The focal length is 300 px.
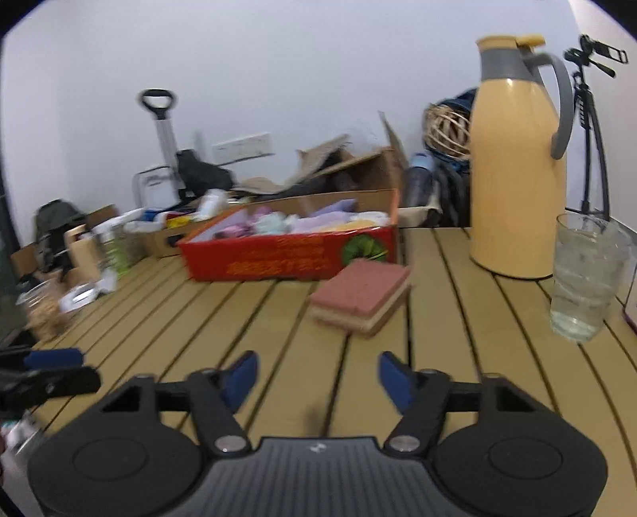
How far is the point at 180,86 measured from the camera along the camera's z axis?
953mm

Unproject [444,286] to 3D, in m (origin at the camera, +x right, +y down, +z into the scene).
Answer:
(0.148, -0.001, 0.330)

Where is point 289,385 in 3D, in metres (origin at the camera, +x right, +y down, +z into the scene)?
(-0.025, 0.081, 0.237)

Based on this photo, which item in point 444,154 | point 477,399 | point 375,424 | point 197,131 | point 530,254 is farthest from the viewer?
point 197,131

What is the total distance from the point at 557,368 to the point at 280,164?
1097 mm

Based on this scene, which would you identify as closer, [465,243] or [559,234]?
[559,234]

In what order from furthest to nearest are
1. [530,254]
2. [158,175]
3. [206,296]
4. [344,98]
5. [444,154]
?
[158,175], [344,98], [444,154], [206,296], [530,254]

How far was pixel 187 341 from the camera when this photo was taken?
0.314 meters

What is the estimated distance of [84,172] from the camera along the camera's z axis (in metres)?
1.201

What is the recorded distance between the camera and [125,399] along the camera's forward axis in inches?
2.63

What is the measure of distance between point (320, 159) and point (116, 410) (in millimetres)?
725

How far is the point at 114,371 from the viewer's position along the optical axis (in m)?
0.276

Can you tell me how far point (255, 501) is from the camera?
3.8 centimetres

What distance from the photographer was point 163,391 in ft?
0.255

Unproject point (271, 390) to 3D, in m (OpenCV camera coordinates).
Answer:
(-0.040, 0.086, 0.234)

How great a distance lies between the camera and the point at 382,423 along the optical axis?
0.618ft

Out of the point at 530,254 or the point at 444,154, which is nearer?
the point at 530,254

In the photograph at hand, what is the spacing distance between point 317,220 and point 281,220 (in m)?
0.074

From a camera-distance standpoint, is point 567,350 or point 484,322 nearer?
point 567,350

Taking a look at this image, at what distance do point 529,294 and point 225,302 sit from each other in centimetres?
38.2

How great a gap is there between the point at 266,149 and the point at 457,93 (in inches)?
29.63

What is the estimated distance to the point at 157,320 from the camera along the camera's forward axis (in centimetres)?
36.7

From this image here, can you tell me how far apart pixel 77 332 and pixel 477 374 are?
55.8 centimetres
